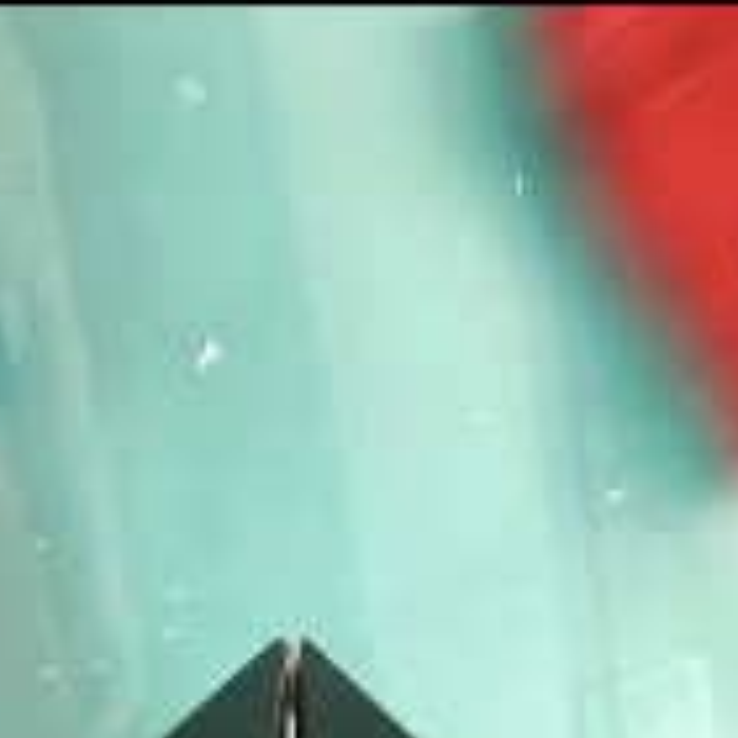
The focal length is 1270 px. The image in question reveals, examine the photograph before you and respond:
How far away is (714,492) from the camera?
38.6 centimetres

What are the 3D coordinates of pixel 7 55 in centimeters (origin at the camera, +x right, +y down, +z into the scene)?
(-8.1, -7.0, 28.6)

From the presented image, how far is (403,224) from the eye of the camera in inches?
13.00

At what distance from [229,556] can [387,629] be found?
53 millimetres

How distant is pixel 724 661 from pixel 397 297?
16.8 cm

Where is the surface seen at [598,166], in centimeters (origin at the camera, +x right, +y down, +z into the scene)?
(6.1, -5.4, 35.0)

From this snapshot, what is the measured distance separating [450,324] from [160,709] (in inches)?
5.02

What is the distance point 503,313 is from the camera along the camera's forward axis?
34.7 cm

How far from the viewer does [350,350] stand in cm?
33.0

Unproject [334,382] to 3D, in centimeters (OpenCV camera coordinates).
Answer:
(-0.9, 0.3, 33.0)

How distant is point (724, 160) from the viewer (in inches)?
14.34

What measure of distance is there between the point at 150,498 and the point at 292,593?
4.9 centimetres

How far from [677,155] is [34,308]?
0.180 meters

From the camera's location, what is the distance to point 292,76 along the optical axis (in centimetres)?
31.3

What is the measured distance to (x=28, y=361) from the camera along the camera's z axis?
0.298 m

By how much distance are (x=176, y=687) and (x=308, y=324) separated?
0.102 metres

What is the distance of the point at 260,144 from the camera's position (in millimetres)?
312

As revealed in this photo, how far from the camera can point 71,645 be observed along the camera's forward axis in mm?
313
